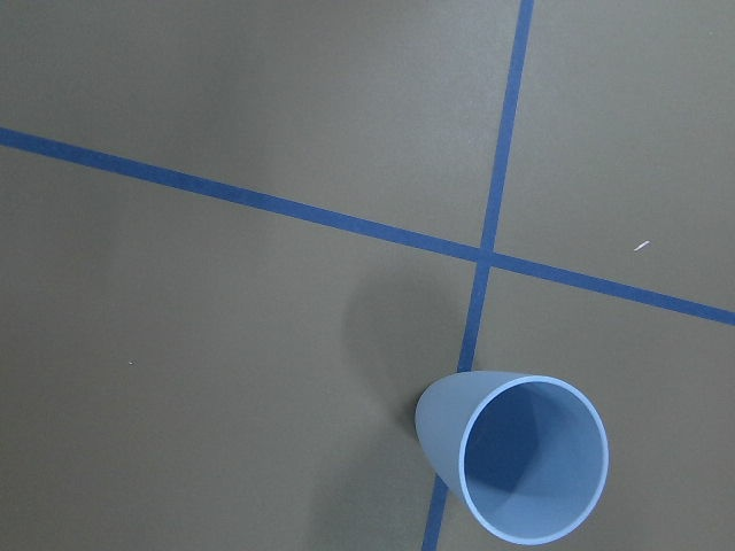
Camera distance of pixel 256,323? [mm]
332 millimetres
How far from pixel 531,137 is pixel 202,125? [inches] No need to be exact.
9 inches
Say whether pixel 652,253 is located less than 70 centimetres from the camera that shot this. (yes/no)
Yes
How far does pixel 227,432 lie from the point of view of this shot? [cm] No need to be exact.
32 centimetres
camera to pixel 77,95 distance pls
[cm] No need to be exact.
32 centimetres
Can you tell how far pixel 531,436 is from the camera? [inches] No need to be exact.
12 inches
